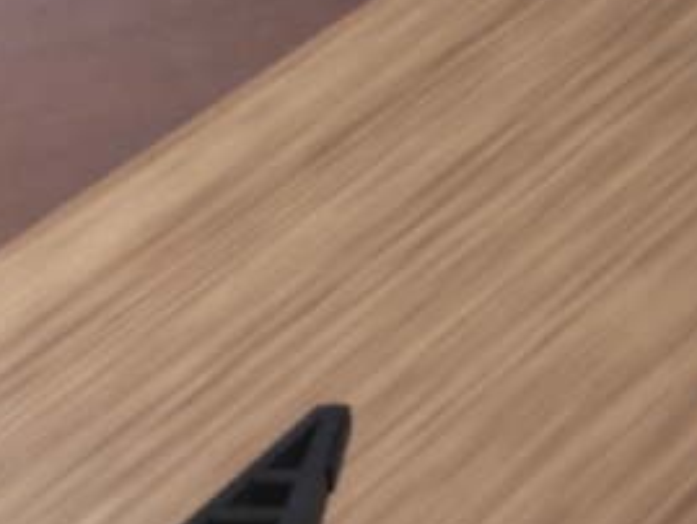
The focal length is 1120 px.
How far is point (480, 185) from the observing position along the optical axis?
317mm

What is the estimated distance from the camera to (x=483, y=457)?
0.851 ft

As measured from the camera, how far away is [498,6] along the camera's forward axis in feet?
1.22

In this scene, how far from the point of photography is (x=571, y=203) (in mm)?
300

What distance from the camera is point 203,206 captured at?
13.95 inches

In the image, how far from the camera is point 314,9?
410 millimetres

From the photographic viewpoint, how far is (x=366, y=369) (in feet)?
0.95

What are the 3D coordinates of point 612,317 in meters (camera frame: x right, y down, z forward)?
(0.064, 0.014, 0.271)

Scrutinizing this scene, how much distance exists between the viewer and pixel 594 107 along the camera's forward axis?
1.056 feet

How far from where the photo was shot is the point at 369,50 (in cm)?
38.0
